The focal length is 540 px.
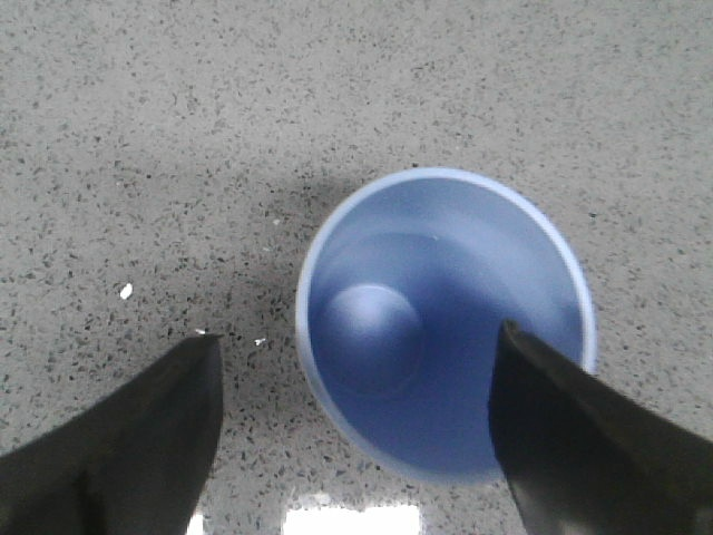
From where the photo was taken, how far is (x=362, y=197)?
0.471 ft

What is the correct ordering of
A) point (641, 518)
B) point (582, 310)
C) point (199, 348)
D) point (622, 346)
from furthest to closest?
point (622, 346) > point (582, 310) > point (199, 348) > point (641, 518)

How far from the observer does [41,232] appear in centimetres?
22.9

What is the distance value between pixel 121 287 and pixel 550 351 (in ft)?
0.607

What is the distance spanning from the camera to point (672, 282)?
0.274 m

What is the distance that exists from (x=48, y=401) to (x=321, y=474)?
0.110 metres

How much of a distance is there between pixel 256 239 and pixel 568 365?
0.171 m

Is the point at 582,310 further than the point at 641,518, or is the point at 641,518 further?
the point at 582,310

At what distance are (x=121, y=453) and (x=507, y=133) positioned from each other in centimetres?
24.6

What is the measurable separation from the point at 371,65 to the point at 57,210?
159mm

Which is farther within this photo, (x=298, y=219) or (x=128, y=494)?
(x=298, y=219)

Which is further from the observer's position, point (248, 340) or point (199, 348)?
point (248, 340)

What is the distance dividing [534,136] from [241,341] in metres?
0.177

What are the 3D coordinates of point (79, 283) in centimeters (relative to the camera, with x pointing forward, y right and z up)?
(22.6, -11.4, -1.7)

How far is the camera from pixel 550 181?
0.276 metres

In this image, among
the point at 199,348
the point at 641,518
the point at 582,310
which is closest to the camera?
the point at 641,518

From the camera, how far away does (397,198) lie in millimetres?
159

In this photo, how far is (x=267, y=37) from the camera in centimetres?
26.9

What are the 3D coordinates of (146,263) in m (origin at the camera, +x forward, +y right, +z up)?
(0.232, -0.089, -0.009)

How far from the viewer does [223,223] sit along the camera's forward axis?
24.2cm

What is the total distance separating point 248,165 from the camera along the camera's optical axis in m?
0.251

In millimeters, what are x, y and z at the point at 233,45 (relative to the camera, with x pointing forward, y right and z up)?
(265, -60, 95)

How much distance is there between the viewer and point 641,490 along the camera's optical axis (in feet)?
0.226
